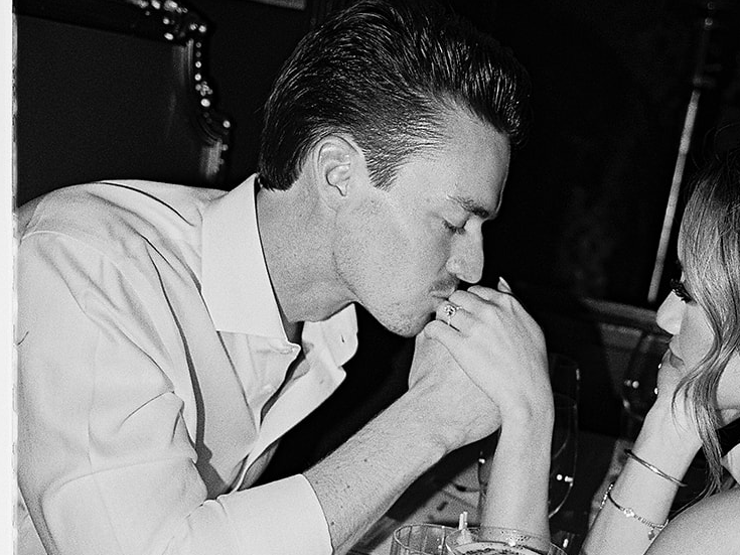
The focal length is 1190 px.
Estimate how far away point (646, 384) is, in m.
2.213
